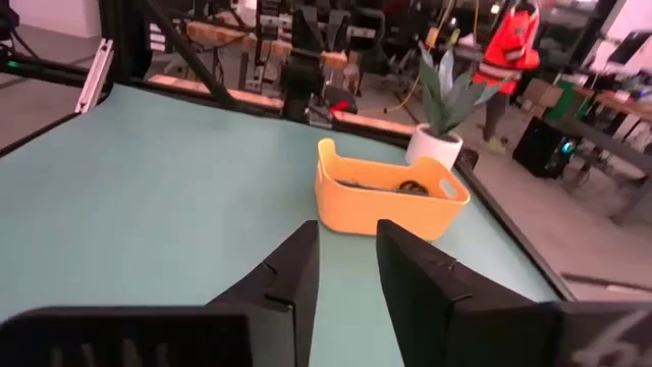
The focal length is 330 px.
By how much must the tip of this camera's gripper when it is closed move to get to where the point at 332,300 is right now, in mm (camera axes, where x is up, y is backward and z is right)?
(-105, -232, -2)

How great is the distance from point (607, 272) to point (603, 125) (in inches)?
77.42

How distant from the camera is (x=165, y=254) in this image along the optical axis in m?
0.345

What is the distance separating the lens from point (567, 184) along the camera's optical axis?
10.341ft

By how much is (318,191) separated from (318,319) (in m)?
0.176

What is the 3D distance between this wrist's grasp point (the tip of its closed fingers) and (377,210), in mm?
309

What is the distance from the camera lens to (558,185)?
3076 millimetres

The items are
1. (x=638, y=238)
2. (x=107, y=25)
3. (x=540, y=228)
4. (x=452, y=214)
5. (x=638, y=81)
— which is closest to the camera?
(x=452, y=214)

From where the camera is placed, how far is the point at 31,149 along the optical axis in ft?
1.462

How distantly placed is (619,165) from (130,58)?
4.001 m

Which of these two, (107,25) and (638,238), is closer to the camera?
(107,25)

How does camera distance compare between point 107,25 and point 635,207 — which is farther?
point 635,207

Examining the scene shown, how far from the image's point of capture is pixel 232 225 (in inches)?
15.94

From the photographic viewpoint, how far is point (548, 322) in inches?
1.54

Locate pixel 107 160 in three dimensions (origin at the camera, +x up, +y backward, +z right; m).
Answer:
(0.028, -0.464, -0.305)

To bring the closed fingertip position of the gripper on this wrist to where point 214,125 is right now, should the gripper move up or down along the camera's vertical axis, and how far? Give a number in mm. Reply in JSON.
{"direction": "up", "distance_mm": 123}

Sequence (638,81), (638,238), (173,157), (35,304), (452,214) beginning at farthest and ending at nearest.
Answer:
(638,81) > (638,238) > (173,157) > (452,214) > (35,304)

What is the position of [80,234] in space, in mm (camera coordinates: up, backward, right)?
(-57, -341, -253)

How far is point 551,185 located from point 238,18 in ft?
9.834

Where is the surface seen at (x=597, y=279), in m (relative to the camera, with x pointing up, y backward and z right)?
(-0.577, -1.906, 1.592)

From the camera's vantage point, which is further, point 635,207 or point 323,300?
point 635,207

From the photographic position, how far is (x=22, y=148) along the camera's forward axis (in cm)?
44.5

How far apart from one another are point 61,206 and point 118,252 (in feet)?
0.341

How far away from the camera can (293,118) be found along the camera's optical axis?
72.1cm

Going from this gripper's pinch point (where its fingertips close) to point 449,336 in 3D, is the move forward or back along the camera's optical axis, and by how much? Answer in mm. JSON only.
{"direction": "back", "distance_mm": 47}

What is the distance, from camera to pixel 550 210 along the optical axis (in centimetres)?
257.3

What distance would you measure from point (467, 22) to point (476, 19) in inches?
3.97
